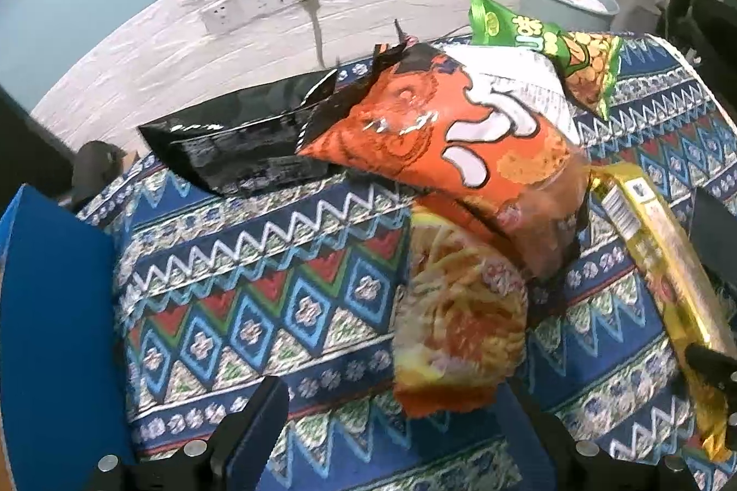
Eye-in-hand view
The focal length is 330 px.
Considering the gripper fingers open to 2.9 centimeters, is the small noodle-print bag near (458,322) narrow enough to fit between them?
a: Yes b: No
b
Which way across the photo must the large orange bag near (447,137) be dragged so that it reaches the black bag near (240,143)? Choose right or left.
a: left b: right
a
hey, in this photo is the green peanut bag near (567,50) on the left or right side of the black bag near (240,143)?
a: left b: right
b
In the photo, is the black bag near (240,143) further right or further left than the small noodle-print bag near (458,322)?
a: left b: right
a
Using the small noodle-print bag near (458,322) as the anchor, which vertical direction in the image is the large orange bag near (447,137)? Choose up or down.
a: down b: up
b
